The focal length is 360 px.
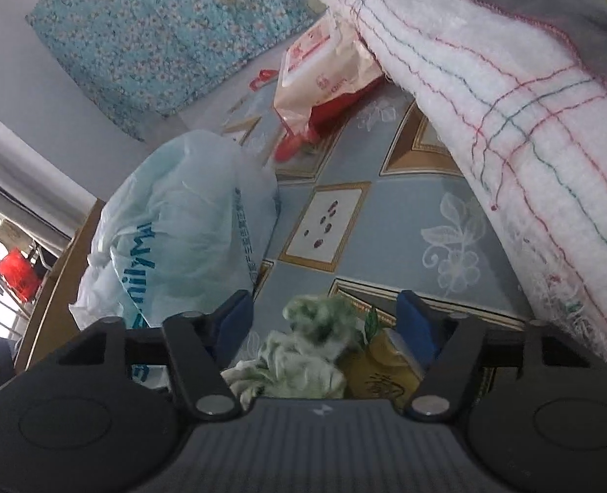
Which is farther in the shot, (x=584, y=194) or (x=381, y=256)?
(x=381, y=256)

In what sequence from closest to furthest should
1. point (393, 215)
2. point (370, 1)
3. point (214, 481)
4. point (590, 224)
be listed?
point (214, 481) → point (590, 224) → point (393, 215) → point (370, 1)

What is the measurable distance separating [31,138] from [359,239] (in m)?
1.786

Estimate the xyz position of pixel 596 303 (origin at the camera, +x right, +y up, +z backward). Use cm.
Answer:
(8.6, -1.9, -8.1)

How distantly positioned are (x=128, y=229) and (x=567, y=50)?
0.338m

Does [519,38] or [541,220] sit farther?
[519,38]

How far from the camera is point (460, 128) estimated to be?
15.0 centimetres

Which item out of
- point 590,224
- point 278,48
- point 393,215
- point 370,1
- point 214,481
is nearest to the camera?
point 214,481

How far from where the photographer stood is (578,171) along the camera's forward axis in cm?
9.9

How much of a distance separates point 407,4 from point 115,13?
1.852 meters

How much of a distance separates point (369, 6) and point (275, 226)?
0.714 feet

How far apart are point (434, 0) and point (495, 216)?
197mm

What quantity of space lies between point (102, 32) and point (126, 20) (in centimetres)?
16.1

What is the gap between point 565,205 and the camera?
98 millimetres

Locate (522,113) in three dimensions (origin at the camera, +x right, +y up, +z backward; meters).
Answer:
(0.091, 0.054, -0.125)

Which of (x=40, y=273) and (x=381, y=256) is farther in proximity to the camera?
(x=40, y=273)

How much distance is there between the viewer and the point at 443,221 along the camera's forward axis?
18.6cm

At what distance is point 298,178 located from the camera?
0.335 meters

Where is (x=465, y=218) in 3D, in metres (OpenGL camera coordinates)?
(0.083, 0.013, -0.176)

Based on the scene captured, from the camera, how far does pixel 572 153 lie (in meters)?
0.103

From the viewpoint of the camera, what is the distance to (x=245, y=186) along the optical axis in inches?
12.17

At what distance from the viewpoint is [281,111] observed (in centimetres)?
33.6

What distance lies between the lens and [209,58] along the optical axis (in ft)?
5.411
